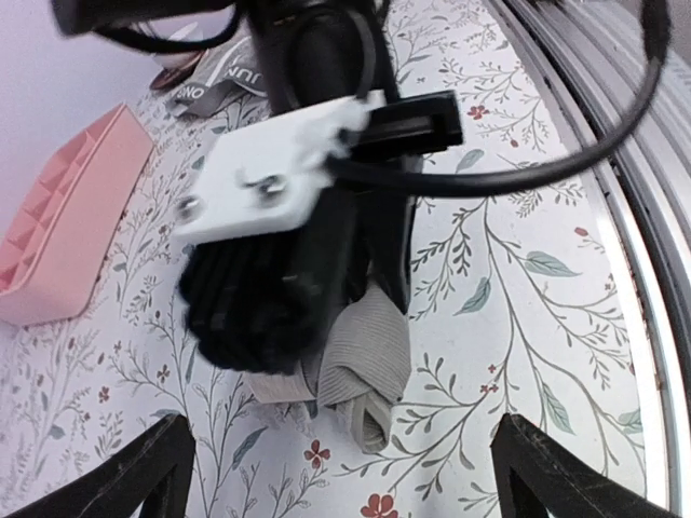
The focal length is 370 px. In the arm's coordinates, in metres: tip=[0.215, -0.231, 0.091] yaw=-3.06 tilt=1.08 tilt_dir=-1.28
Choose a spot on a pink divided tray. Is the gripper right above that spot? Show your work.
Pink divided tray: at (58, 237)
Where the gripper would land: (410, 452)
Error right in the image ≈ -0.319 m
Error up in the image ≈ 0.173 m
Image right, in the arm's axes = (cos(yaw), sin(yaw)) = (cos(-3.06), sin(-3.06)) = (-0.997, -0.082)
Image up, in the arm's axes = (-sin(yaw), cos(yaw)) = (0.082, -0.997)
Move = error right × image right + error up × image up = -0.319 × (-0.997, -0.082) + 0.173 × (0.082, -0.997) = (0.332, -0.146) m
New position = tip + move = (0.215, -0.231) + (0.332, -0.146) = (0.547, -0.377) m
Length of the move = √(0.332² + (-0.146)²) = 0.363 m
Lined up (within 0.02 m)? 0.363 ≥ 0.02, so no
